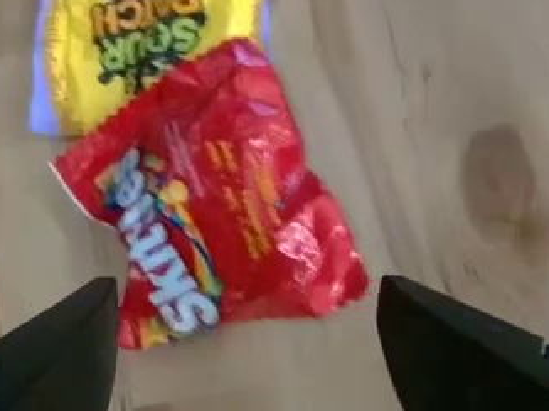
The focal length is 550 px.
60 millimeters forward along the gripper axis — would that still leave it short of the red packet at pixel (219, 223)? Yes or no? no
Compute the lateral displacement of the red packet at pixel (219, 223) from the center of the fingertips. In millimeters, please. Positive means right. -6
